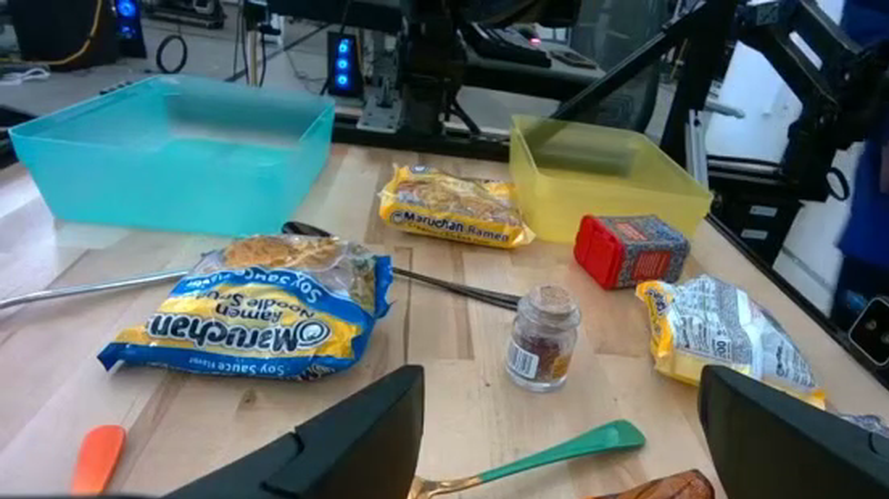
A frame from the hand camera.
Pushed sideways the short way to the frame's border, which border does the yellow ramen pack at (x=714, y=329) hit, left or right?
right

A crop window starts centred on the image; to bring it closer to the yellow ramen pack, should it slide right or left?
right

